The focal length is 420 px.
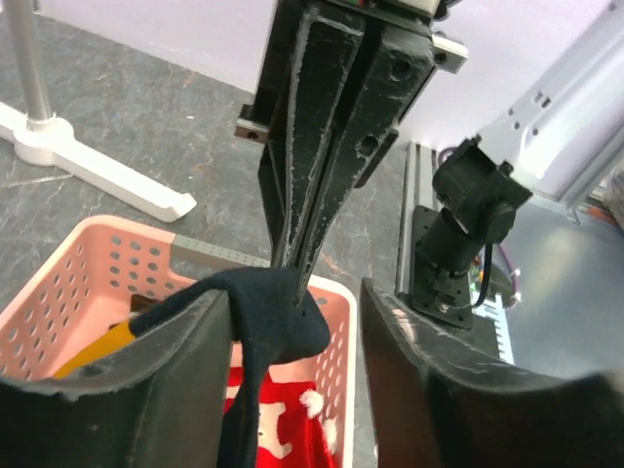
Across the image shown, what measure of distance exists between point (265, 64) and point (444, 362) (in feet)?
0.487

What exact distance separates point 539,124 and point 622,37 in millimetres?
85

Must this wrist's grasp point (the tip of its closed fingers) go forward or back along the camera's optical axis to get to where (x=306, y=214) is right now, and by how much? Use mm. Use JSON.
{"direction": "forward", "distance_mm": 35}

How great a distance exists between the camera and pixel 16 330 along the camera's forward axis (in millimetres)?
241

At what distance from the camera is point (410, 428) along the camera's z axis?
90 mm

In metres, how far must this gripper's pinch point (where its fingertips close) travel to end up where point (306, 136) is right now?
0.063

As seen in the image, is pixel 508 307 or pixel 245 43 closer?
pixel 508 307

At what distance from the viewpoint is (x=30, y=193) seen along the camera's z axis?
1.340ft

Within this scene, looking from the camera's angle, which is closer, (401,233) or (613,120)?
(401,233)

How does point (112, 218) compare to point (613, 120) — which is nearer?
point (112, 218)

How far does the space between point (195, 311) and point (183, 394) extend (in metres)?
0.024

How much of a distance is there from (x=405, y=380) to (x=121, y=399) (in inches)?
2.36

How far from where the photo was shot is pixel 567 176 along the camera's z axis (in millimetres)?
735

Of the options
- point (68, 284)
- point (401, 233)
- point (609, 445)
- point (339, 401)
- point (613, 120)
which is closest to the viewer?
point (609, 445)

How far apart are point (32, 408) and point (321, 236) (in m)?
0.150

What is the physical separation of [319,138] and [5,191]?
0.379 meters

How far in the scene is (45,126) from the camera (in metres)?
0.431

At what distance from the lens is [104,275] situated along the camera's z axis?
0.331m

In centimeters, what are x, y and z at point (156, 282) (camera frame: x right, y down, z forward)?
(-12.4, 3.8, 33.2)

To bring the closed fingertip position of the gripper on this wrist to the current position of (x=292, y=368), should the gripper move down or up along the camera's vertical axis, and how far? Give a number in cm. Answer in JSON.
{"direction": "down", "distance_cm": 9.3}

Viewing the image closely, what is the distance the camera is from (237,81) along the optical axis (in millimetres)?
741

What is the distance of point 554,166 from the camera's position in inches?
28.81

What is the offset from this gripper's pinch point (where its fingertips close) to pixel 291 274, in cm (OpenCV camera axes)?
(-0.3, -0.2, 3.0)

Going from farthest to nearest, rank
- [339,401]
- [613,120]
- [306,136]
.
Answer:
1. [613,120]
2. [339,401]
3. [306,136]

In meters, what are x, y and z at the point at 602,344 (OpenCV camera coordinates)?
(0.342, 0.130, 0.500)

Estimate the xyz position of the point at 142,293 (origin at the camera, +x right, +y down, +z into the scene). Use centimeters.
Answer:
(-13.9, 4.9, 34.0)

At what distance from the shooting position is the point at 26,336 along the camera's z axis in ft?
0.831
